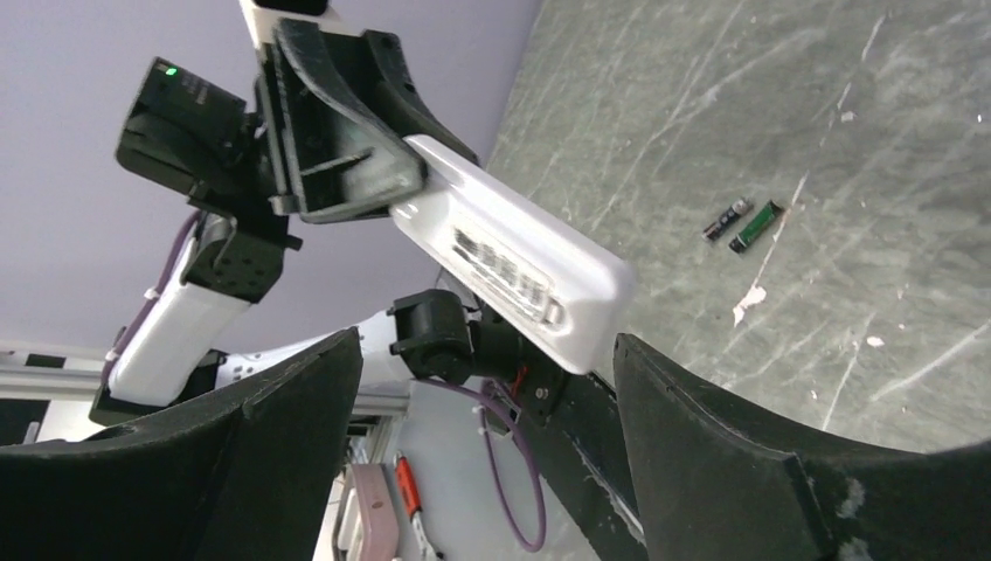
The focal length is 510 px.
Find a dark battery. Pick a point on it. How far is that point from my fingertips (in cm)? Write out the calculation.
Where the fingertips would meet: at (485, 342), depth: about 14.9 cm
Dark battery: at (741, 207), depth: about 36.6 cm
Ahead = object depth - fingertip depth = 36.6 - 14.9 = 21.7 cm
Right of the fingertips: about 17.8 cm
Down from the fingertips: about -7.0 cm
Distance = sqrt(ahead^2 + right^2 + down^2) = sqrt(21.7^2 + 17.8^2 + (-7.0)^2) = 28.9 cm
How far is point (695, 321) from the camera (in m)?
0.389
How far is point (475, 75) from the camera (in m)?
0.743
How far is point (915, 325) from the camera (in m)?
0.266
